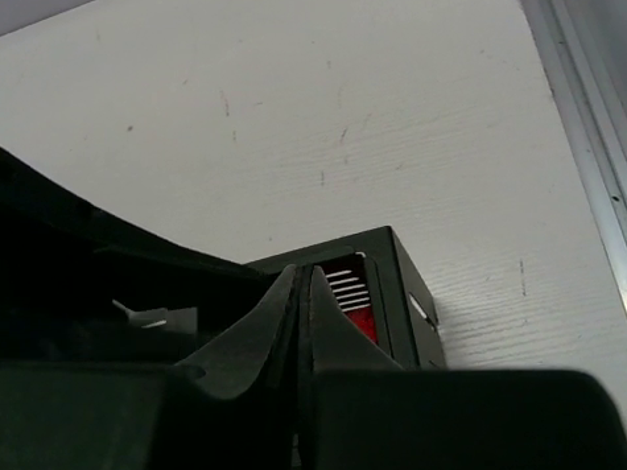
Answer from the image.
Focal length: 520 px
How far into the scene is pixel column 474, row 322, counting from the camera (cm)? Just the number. 34.3
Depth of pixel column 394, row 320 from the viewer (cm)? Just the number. 23.0
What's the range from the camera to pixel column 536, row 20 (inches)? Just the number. 16.9
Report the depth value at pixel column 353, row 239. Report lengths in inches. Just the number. 9.9
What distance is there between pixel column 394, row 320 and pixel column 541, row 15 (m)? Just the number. 0.348
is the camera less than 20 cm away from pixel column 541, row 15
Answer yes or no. no
